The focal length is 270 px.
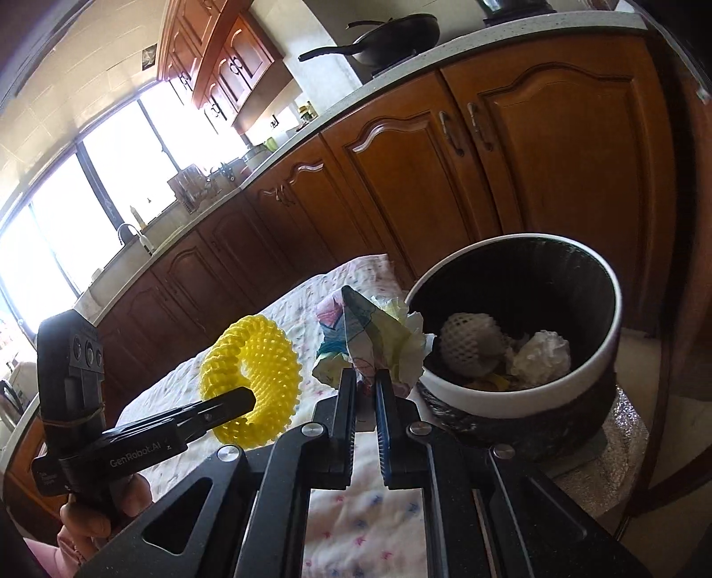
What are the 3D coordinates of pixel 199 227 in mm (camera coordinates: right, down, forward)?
(-925, -449, 1336)

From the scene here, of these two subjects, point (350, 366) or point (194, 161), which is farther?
point (194, 161)

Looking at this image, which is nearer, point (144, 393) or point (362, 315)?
point (362, 315)

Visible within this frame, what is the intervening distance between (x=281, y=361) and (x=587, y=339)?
291 millimetres

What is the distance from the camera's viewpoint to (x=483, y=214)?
23.91 inches

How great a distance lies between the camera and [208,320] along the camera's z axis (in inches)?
57.31

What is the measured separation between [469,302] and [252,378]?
24.2cm

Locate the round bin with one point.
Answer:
(610, 284)

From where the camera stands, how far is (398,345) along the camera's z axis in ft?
0.421

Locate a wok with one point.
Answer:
(392, 33)

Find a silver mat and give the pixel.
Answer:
(623, 449)

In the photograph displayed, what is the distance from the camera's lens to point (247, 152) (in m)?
1.434

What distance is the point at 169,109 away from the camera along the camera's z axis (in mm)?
1391

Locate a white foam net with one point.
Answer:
[471,344]

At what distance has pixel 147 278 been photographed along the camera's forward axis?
1.198m

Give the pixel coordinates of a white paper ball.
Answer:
[540, 358]

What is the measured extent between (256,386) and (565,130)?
0.608 metres

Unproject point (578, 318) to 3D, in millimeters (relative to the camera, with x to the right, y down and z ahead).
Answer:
(230, 14, 224)

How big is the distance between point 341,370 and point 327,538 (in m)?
0.144

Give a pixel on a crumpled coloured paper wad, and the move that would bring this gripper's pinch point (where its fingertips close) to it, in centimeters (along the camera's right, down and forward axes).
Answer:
[369, 337], offset (0.2, -2.3, -1.0)

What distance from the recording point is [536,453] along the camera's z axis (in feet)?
0.525

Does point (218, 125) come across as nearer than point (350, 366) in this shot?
No

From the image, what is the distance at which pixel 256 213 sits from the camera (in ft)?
4.944
